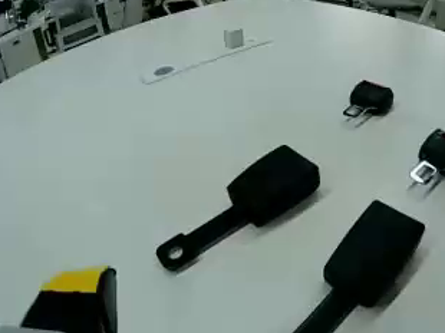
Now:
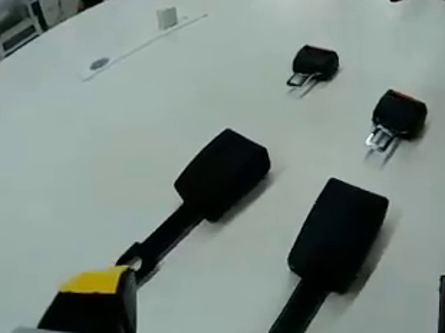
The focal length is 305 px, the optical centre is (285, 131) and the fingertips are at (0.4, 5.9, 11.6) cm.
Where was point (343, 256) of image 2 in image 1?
[375, 273]
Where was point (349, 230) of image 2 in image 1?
[384, 249]
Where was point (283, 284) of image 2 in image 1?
[314, 292]
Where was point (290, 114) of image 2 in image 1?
[344, 141]
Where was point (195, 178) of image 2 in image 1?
[247, 185]
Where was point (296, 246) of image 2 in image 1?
[333, 258]
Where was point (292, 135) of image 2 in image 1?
[343, 160]
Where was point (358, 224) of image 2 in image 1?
[393, 245]
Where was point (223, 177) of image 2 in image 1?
[273, 187]
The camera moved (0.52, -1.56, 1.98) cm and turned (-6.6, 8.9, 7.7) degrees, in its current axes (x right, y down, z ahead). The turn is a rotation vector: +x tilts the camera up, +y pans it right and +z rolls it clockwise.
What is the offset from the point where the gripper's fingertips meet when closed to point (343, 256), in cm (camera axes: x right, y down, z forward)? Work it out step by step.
Match in image 1: (375, 273)
Lens distortion: too large to triangulate
Estimated depth ≈ 18.4 cm
Right of the camera ≈ 3.8 cm
Down from the camera ≈ 8.1 cm
From the fingertips = (right, down, depth) − fingertips = (3.8, 8.1, 18.4) − (0.4, 5.9, 11.6) = (3.4, 2.2, 6.8) cm
Would the fingertips close on that exact spot? no
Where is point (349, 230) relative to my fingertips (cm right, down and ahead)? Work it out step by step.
Match in image 1: (384, 249)
Lens distortion: too large to triangulate
Estimated depth ≈ 19.3 cm
Right of the camera ≈ 4.3 cm
Down from the camera ≈ 6.6 cm
From the fingertips = (right, down, depth) − fingertips = (4.3, 6.6, 19.3) − (0.4, 5.9, 11.6) = (3.9, 0.7, 7.7) cm
Would the fingertips close on that exact spot? no
